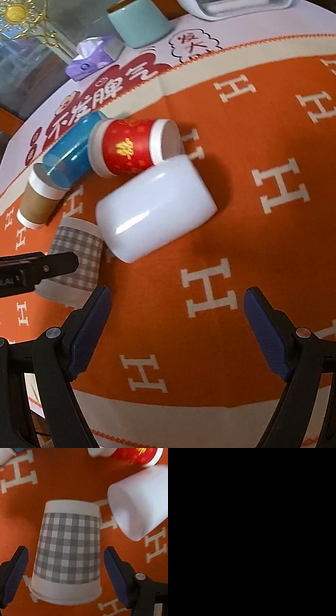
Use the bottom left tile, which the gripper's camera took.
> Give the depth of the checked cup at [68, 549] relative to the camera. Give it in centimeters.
Around 11.4 cm.
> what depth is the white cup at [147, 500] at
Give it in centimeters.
About 12.9 cm.
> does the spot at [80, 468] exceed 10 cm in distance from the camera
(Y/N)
Y
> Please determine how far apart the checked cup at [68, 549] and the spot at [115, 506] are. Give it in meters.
0.088 m
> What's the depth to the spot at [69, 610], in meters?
It's 0.195 m away.
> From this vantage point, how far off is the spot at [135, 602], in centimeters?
About 7.1 cm.
